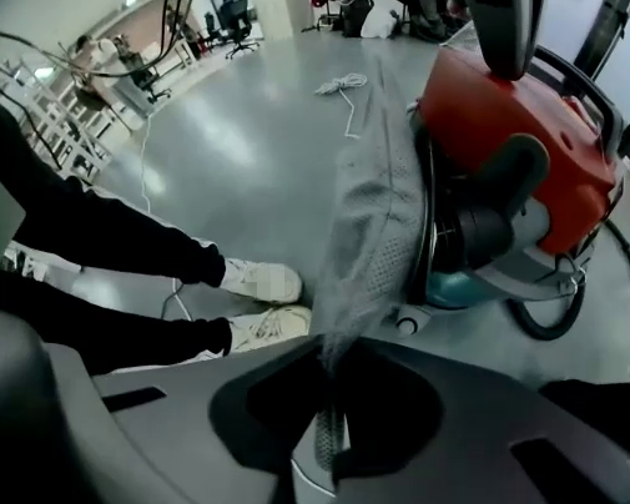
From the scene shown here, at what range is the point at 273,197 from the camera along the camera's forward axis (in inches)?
23.89

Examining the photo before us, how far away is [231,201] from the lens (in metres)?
0.638

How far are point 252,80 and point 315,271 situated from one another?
141.0cm

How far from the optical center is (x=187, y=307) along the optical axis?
0.541 m

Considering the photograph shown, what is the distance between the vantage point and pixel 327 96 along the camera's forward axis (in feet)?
2.508

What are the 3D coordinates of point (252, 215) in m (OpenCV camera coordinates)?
(-0.205, -0.118, 0.601)

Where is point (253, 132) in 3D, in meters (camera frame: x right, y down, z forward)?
(-0.285, -0.534, 0.753)

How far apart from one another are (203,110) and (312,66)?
0.776 m

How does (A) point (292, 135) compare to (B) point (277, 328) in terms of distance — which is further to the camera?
(A) point (292, 135)

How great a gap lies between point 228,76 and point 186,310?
176.6 cm

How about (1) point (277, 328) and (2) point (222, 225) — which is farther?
(2) point (222, 225)

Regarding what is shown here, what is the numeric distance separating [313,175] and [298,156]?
0.116m

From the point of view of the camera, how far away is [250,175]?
66.2 centimetres

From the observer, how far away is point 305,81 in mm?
867

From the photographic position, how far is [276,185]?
622mm

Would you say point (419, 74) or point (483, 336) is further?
point (419, 74)

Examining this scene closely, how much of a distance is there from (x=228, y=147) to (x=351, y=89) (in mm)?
674

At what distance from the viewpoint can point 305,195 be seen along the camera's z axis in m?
0.587

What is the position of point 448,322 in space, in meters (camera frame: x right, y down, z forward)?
(0.342, 0.189, 0.412)

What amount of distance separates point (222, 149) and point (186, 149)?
0.926 ft

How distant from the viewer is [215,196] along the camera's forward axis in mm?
663
